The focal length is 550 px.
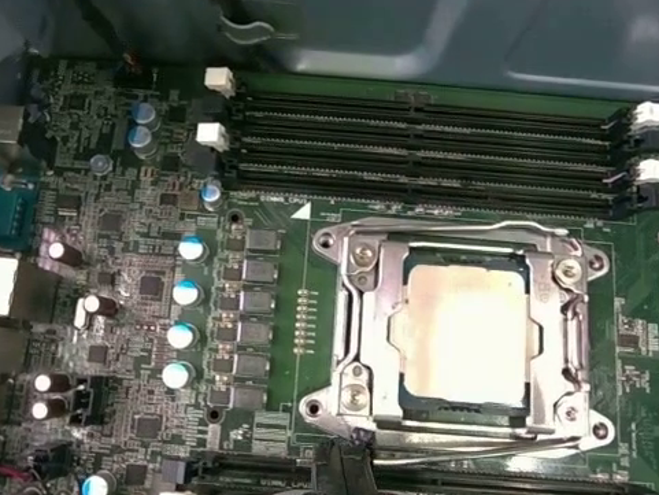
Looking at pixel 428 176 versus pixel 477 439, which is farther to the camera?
pixel 428 176

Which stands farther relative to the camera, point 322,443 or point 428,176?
point 428,176

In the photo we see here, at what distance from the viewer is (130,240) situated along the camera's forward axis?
18.7 cm

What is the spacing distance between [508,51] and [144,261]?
0.143 meters

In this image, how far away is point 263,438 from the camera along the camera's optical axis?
17.5cm

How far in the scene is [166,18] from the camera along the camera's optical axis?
0.178 m

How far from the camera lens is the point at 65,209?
18.7cm

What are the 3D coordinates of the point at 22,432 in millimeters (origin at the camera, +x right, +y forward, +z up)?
(-100, 170, -60)

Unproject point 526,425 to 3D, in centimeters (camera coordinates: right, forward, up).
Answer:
(6.3, 17.5, -5.7)

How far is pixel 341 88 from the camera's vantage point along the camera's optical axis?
0.203m

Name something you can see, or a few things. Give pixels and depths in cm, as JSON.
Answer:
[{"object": "green motherboard", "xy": [281, 194], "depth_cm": 19.4}, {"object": "pale silver-grey square cpu", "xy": [467, 332], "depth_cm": 17.8}]

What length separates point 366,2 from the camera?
16.9 cm

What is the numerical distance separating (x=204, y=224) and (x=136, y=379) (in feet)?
0.187

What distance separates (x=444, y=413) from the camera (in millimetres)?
178

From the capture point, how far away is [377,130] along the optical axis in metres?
0.196

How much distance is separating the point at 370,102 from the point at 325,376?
0.322 feet

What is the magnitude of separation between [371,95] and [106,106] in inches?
3.87
